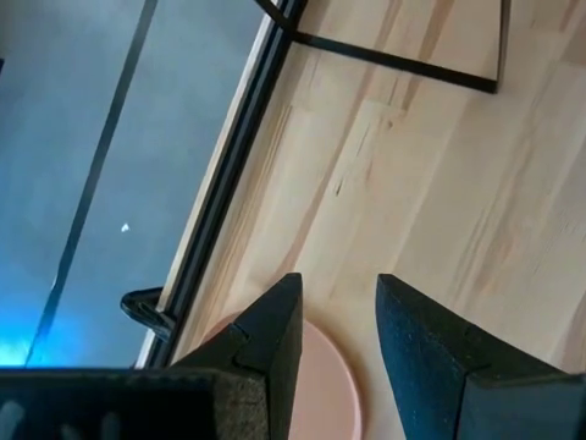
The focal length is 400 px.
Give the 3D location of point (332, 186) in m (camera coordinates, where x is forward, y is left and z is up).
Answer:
(0.376, -0.038, 0.032)

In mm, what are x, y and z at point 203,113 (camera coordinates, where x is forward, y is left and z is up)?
(1552, 348, 415)

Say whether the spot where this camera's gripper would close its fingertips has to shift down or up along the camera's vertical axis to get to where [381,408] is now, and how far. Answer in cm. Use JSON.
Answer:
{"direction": "down", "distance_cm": 14.7}

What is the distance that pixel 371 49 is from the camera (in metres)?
0.366

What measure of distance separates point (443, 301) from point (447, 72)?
0.195 meters

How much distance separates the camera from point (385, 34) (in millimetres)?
362

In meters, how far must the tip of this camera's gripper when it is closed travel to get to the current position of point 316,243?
0.272

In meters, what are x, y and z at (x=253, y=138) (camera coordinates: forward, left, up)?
(0.416, 0.041, 0.085)

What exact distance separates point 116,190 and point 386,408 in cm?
168.2

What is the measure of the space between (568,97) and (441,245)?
0.148m

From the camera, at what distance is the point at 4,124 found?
2.170m

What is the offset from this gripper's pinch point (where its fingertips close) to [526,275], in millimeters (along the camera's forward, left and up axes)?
(190, -168, -23)

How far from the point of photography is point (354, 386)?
13.64 inches

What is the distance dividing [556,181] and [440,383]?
0.294m

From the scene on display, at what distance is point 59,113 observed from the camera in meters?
1.968

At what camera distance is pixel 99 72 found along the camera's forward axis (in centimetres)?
185.5

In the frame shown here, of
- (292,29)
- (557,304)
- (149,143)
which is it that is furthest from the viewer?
(149,143)

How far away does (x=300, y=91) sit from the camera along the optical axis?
39.7 centimetres

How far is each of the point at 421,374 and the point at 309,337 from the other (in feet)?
1.039

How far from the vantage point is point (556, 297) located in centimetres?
28.9

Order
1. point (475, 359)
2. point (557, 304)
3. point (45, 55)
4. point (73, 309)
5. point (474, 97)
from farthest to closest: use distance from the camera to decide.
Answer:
point (45, 55)
point (73, 309)
point (474, 97)
point (557, 304)
point (475, 359)

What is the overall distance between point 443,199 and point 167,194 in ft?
4.698

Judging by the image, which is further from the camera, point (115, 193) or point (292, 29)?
point (115, 193)

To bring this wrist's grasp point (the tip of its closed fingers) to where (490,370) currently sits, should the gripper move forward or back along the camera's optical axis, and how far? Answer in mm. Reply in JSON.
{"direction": "back", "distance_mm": 52}

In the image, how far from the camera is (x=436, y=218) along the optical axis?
332 mm

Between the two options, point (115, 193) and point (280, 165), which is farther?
point (115, 193)

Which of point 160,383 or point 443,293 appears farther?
point 443,293
